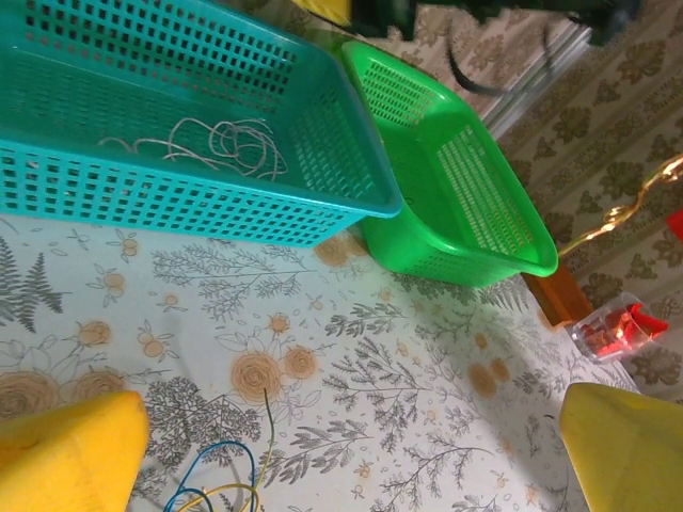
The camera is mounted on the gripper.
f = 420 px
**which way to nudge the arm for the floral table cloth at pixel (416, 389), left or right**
Right.

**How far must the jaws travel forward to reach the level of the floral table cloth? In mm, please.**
Approx. 233 mm.

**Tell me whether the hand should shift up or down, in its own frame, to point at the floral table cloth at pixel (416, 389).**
Down.

